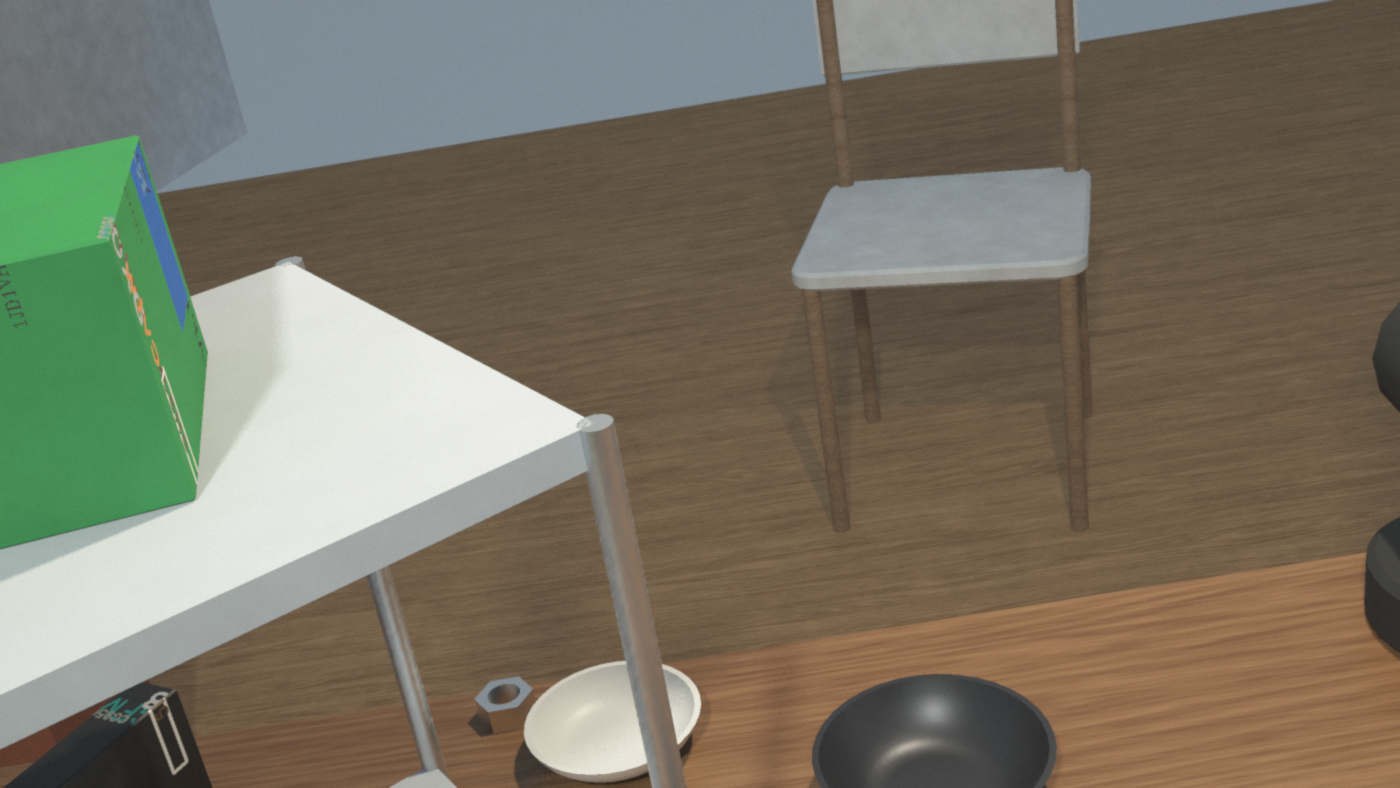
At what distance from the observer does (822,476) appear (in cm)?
269.6

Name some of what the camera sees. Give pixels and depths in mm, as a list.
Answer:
- bowl [602, 723]: 752 mm

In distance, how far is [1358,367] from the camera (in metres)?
2.755

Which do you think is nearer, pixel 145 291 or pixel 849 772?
pixel 145 291

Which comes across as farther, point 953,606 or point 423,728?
point 953,606

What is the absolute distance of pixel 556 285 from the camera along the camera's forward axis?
12.256 feet

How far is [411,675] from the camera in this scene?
70.1 cm

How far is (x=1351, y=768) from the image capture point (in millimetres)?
652

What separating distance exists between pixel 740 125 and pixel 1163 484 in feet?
8.234

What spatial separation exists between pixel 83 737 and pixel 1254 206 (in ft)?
10.715

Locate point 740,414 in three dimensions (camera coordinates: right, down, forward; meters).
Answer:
(0.078, 0.039, 2.961)

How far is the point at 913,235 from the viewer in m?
2.394

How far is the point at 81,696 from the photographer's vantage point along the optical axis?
374mm

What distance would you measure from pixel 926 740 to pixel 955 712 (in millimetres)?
18

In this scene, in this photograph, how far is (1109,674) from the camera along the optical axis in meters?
0.733

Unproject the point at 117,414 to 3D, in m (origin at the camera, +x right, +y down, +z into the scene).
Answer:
(-0.160, 0.006, 0.422)

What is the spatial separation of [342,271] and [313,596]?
377.9 cm
